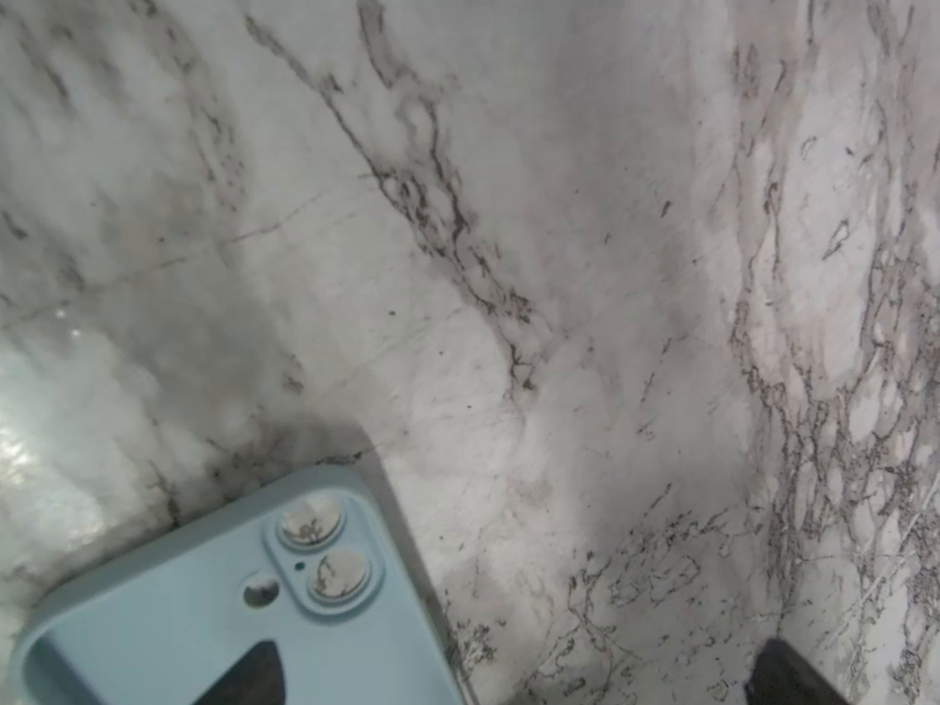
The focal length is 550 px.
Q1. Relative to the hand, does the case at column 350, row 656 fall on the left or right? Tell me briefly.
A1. Left!

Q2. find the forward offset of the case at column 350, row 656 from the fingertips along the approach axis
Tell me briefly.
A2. Around 4.0 centimeters to go.

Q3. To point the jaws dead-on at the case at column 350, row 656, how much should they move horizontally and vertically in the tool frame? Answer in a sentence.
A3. You'd move 4.3 centimeters left and 4.8 centimeters down.

